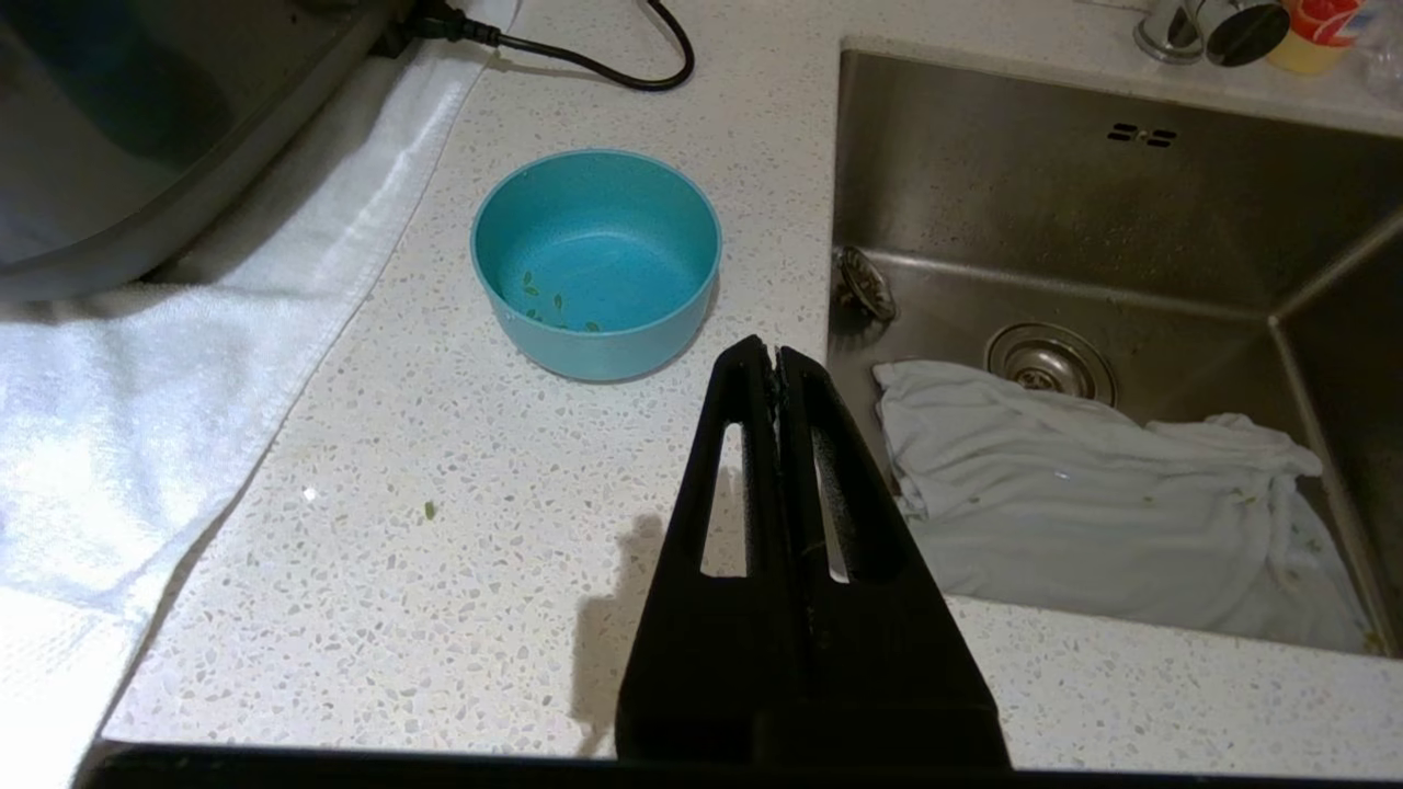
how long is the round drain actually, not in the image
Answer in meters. 0.113 meters
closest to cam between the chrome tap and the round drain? the chrome tap
